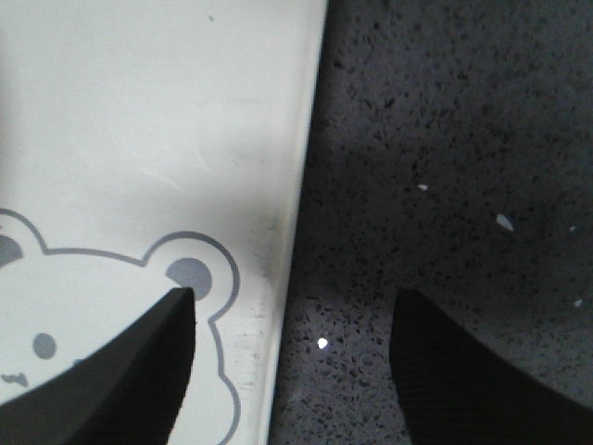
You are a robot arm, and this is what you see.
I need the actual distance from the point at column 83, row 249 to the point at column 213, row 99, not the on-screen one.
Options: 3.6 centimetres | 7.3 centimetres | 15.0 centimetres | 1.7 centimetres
7.3 centimetres

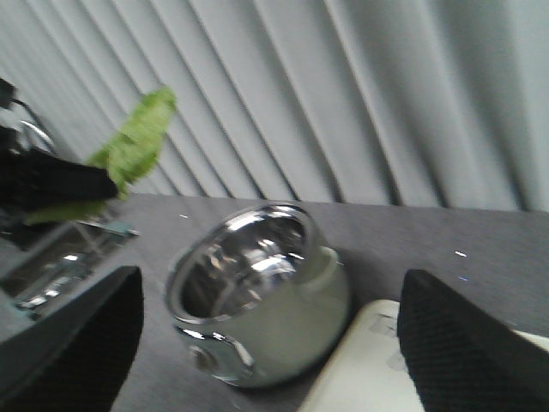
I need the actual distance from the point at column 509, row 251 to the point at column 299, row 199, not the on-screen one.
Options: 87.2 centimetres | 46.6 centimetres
46.6 centimetres

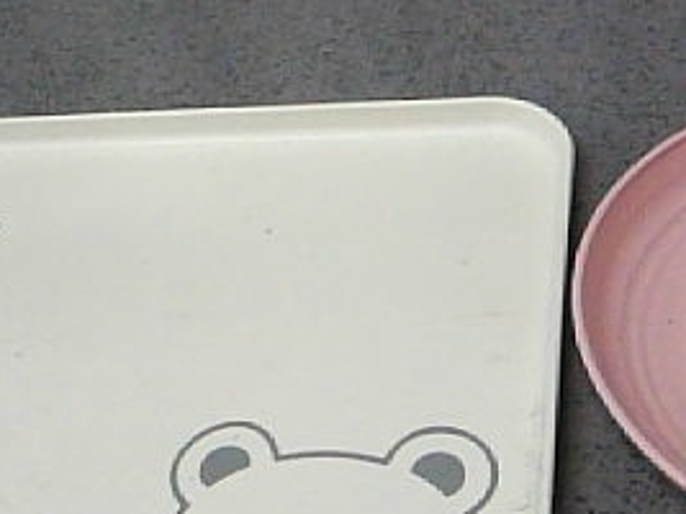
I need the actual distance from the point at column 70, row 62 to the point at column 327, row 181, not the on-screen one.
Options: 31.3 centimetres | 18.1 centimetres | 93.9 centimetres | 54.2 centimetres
18.1 centimetres

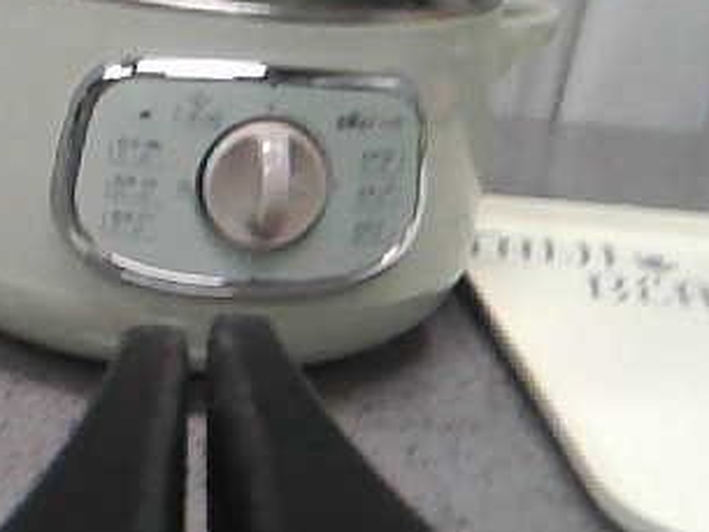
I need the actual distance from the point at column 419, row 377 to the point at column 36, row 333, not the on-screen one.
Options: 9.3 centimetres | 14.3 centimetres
14.3 centimetres

